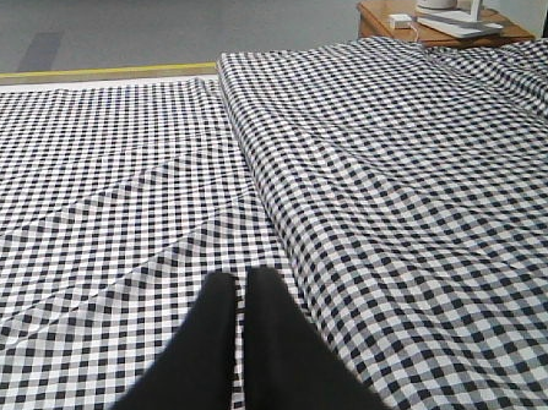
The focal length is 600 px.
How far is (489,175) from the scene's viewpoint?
868mm

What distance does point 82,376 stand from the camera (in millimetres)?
677

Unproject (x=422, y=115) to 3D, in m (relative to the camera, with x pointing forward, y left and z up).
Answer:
(1.060, -0.257, 0.156)

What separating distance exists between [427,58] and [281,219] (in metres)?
0.624

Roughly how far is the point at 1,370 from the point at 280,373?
689 millimetres

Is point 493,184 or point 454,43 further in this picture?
point 454,43

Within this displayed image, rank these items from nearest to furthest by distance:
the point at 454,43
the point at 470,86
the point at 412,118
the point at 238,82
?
the point at 412,118, the point at 470,86, the point at 238,82, the point at 454,43

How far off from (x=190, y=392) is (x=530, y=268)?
2.208 feet

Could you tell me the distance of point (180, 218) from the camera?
37.06 inches

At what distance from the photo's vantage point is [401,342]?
609mm

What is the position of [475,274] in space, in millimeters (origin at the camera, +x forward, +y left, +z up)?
(684, -218, -75)

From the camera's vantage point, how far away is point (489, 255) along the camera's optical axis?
717 mm

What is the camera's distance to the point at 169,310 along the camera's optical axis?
0.769 metres

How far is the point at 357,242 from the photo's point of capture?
0.743 meters

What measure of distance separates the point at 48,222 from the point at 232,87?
49.1 cm

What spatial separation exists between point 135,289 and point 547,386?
48.2cm

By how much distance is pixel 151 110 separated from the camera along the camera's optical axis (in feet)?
4.243

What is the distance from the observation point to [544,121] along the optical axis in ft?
3.435

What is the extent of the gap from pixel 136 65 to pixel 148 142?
79.27 inches

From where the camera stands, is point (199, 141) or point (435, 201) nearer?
point (435, 201)

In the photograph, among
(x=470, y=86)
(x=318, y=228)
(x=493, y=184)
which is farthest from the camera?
(x=470, y=86)

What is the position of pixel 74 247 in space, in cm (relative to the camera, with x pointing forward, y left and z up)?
(87.4, 29.0, -6.2)

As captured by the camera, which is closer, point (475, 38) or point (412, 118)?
point (412, 118)
